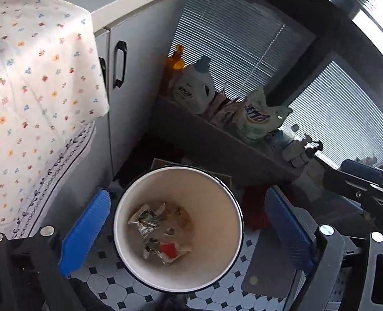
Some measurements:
Camera-to-spot at pixel [337, 85] range, in cm?
60.4 centimeters

Camera-to-white round trash bin at [220, 212] range, in cm?
43.0 centimeters

Camera-to-spot at pixel [21, 76] range, in cm?
13.1 centimeters

Camera-to-spot at pixel [320, 52] range, in cm?
53.6 centimeters

Camera-to-spot at pixel [307, 35] range, in cm?
51.3 centimeters

Camera-to-spot at pixel [140, 51] range, in cm?
41.5 centimeters

What distance separates the spot at pixel [217, 248] from the camera, in cm?
41.7 centimeters

Distance of the spot at pixel [182, 2] from the lens, in cm?
43.1 centimeters

